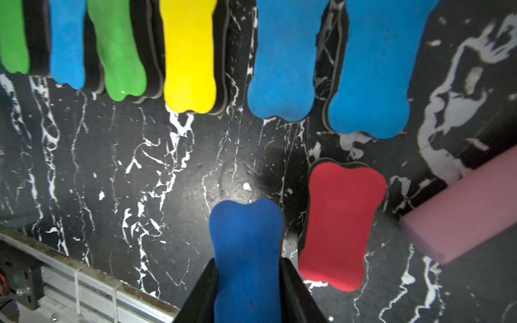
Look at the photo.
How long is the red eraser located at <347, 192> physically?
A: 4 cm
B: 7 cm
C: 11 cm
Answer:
B
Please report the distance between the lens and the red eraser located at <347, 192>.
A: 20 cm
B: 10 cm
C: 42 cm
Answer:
B
